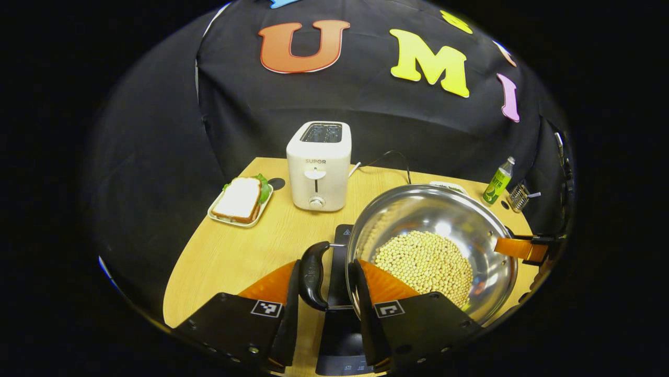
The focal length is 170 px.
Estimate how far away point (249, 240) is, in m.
0.278
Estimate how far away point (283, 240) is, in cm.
28.9
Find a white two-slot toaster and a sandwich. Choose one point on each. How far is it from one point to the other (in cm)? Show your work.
White two-slot toaster: pixel (318, 165), depth ≈ 27.9 cm
Sandwich: pixel (240, 198), depth ≈ 31.5 cm
Gap in the image plane ≈ 18.4 cm
Depth gap = 31.5 − 27.9 = 3.6 cm
Distance = √(gap in the image plane² + depth gap²) = √(18.4² + 3.6²) = 18.7 cm
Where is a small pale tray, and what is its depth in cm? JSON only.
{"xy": [241, 224], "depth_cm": 29.0}
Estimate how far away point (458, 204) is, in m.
0.201
